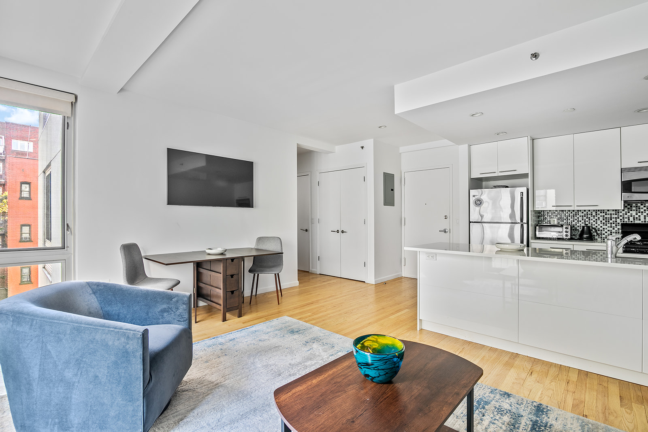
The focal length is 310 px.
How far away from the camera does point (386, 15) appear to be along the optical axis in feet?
6.84

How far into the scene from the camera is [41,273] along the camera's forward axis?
293 cm

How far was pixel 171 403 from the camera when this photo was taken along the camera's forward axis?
1871 millimetres

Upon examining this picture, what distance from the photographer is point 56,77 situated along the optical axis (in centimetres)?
292

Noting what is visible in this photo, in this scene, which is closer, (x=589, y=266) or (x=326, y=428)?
(x=326, y=428)

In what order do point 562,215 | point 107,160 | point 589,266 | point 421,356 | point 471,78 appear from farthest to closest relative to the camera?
point 562,215 > point 107,160 > point 471,78 > point 589,266 > point 421,356

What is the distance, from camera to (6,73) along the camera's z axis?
2682mm

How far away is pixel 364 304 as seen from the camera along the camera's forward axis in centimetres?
407

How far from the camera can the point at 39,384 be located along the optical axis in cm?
138

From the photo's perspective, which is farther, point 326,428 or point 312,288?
point 312,288

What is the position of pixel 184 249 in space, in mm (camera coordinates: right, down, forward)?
(-1731, 413, 3797)

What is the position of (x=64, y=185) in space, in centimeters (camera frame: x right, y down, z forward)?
(-261, -31, 306)

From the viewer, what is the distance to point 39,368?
137 cm

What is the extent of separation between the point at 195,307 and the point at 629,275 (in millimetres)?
3862

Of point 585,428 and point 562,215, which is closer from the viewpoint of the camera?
point 585,428

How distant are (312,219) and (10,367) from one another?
518 centimetres

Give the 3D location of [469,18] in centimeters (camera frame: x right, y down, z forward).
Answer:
(100, -136, 210)

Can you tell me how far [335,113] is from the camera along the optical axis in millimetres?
4023

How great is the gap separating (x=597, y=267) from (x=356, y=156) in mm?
3936

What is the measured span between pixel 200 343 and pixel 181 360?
103 cm

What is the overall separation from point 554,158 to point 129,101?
215 inches

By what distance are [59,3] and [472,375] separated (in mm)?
3284

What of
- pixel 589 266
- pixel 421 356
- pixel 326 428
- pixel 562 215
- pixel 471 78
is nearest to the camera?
pixel 326 428
